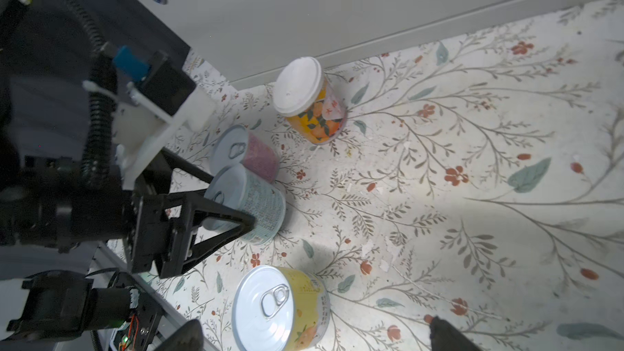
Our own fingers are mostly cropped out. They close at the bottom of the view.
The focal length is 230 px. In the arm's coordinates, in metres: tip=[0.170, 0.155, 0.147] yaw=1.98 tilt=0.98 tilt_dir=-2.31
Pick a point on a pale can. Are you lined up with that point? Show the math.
Pale can: at (264, 210)
Going straight down, the gripper lands at: (396, 317)
Offset right in the picture ≈ -0.115 m
Offset up in the picture ≈ 0.098 m
Picture right, in the arm's axes = (cos(yaw), sin(yaw)) = (cos(1.98), sin(1.98)) = (-0.398, 0.917)
Picture up, in the arm's axes = (-sin(yaw), cos(yaw)) = (-0.917, -0.398)
Move = offset right * picture right + offset up * picture up = -0.115 * (-0.398, 0.917) + 0.098 * (-0.917, -0.398) = (-0.044, -0.144) m
New position = tip + move = (0.170, 0.155) + (-0.044, -0.144) = (0.126, 0.011) m
Distance to move = sqrt((-0.044)^2 + (-0.144)^2) = 0.151 m
Lined up (within 0.02 m)? 0.151 >= 0.02, so no
